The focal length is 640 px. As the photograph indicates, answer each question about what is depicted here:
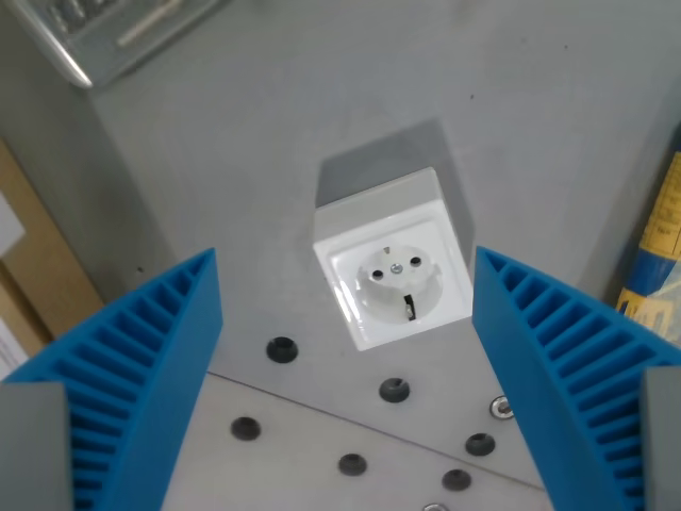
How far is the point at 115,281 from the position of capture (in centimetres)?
35.0

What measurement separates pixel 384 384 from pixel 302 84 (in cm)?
17.7

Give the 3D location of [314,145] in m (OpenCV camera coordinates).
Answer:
(-0.014, -0.058, 0.315)

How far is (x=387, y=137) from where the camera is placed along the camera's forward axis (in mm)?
313

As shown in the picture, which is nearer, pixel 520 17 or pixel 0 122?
pixel 520 17

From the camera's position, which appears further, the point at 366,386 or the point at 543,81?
the point at 366,386

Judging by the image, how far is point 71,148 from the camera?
0.318 meters

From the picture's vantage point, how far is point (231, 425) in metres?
0.392

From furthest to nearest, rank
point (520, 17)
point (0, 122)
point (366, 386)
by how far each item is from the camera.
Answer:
point (366, 386)
point (0, 122)
point (520, 17)

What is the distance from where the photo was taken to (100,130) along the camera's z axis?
314 mm

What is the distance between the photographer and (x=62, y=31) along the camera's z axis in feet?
0.912

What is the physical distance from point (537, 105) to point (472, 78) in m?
0.034

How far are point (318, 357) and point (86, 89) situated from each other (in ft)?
0.603

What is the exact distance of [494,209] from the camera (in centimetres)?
32.8

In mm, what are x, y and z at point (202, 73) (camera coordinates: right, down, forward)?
(-66, -88, 301)

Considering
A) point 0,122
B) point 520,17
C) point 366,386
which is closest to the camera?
point 520,17

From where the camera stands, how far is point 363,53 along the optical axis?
11.65 inches

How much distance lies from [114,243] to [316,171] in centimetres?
11.4

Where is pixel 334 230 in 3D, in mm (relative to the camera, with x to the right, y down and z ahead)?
(-4, -15, 293)

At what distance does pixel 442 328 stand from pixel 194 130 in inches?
6.66

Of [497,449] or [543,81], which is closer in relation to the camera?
[543,81]

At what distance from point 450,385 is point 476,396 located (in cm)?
1.7

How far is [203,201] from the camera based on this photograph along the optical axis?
12.95 inches
